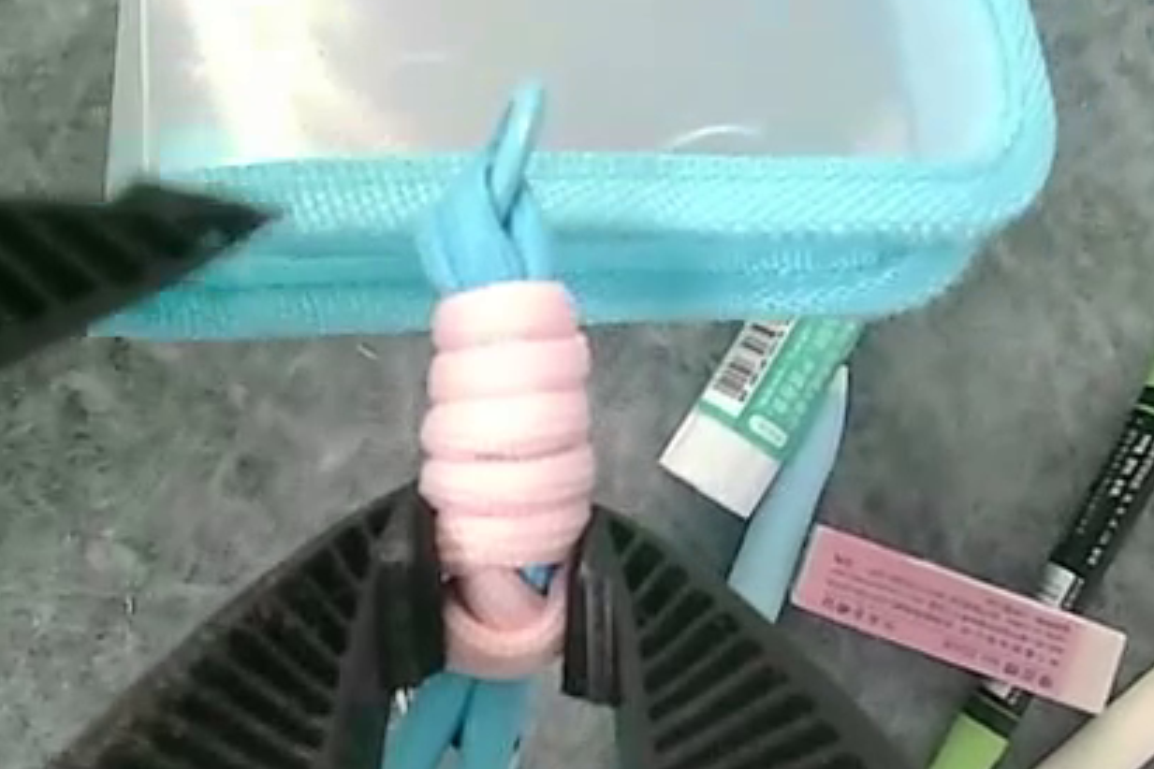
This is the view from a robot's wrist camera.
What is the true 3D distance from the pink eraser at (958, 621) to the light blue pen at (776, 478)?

Around 1.7 in.

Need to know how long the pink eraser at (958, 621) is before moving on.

Around 2.3 in.

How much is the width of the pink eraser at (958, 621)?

Around 0.6 in.

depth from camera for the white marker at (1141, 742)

Around 9.8 in.

